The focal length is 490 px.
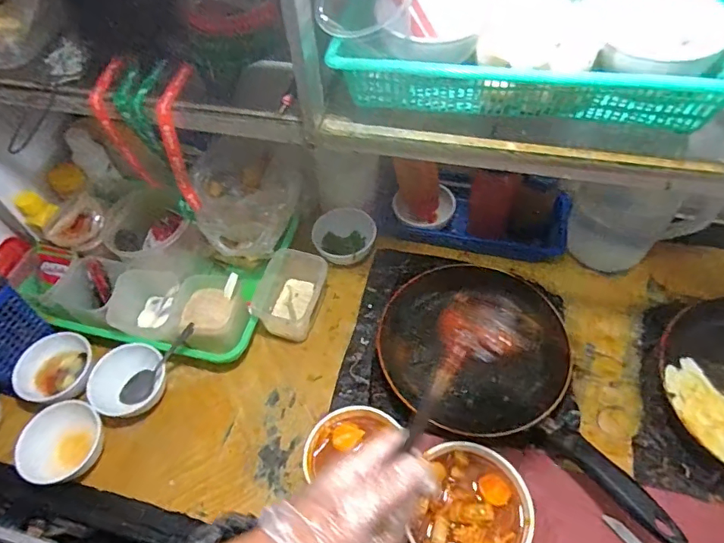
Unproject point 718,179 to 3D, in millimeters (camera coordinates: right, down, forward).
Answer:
(264, -68, 363)

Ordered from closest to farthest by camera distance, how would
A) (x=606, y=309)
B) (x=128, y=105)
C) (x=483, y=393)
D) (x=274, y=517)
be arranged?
(x=274, y=517) < (x=128, y=105) < (x=483, y=393) < (x=606, y=309)

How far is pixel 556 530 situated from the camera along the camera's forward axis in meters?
0.52

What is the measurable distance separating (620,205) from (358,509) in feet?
1.82

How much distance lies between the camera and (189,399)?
63.6 centimetres

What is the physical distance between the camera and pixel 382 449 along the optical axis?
35.8 cm

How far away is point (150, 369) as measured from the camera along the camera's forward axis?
650 mm

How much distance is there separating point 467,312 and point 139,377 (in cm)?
47.0

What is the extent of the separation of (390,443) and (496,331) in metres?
0.11

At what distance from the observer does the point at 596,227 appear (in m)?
0.69

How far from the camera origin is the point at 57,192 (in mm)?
749

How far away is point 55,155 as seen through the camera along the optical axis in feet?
2.39

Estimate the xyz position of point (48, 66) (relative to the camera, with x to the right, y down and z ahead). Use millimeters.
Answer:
(-312, -204, 487)

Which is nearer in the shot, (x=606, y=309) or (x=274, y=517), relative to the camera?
(x=274, y=517)

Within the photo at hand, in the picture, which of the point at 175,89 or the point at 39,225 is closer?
the point at 175,89

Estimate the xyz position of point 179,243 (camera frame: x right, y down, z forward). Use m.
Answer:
(-0.258, -0.040, 0.693)

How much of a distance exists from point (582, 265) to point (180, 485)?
61.6 cm

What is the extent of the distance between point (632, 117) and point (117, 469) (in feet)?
2.15

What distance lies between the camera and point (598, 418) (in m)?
0.59

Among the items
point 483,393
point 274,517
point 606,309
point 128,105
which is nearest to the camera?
point 274,517

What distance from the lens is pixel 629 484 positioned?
48.4 cm

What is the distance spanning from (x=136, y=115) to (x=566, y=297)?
588 millimetres

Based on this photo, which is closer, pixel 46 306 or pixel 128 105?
pixel 128 105
